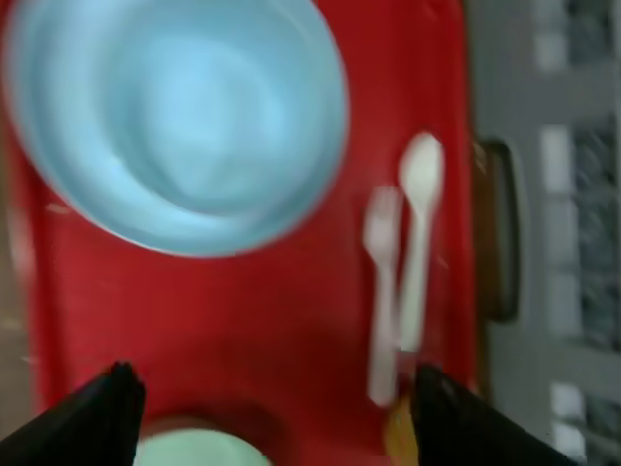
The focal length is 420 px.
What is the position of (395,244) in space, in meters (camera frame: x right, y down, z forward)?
(0.061, 0.008, 0.310)

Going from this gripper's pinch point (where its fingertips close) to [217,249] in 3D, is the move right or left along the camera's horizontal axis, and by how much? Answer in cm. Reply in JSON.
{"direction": "left", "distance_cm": 4.6}

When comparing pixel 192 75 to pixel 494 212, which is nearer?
pixel 192 75

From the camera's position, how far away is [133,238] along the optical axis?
222mm

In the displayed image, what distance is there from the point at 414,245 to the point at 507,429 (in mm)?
254

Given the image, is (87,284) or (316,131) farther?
(316,131)

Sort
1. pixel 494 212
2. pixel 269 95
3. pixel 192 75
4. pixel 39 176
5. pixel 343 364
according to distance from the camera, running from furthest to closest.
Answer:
pixel 494 212 > pixel 343 364 > pixel 269 95 > pixel 192 75 > pixel 39 176

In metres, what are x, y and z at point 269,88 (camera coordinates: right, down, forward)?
(-0.026, -0.092, 0.267)

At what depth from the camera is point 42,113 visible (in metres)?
0.204

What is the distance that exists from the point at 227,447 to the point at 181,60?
0.771 feet

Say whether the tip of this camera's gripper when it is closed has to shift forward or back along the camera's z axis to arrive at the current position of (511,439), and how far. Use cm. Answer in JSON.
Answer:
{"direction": "back", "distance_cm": 3.2}

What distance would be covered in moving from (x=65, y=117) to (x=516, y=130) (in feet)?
1.005

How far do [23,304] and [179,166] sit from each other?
0.374 ft

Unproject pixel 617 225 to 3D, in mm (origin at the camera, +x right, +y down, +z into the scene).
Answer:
(195, -5, 281)

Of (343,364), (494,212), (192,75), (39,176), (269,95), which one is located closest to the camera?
(39,176)

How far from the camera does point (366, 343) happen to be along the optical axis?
310 mm

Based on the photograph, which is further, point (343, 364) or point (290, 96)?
point (343, 364)

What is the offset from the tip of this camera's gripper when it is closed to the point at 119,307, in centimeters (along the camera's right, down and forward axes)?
(-10.2, 0.9, 14.0)

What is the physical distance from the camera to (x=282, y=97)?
0.886 feet

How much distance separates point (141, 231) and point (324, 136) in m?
0.127

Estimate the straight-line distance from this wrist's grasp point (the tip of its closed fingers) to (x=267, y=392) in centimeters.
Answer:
19.8

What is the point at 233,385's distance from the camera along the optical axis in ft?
0.875

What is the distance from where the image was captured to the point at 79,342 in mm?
226

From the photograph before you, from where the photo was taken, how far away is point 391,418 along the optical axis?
1.051 ft

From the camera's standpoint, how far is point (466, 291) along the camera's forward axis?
339mm

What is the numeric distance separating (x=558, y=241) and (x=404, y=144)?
0.131 meters

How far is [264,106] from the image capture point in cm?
26.6
